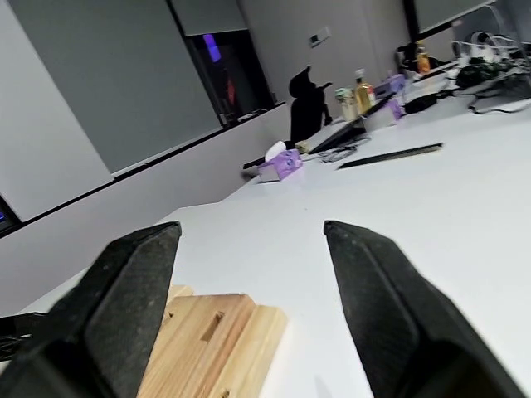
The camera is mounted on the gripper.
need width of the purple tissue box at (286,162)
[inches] 2.6 inches
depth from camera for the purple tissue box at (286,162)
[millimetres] 772 millimetres
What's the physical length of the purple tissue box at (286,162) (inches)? 5.6 inches
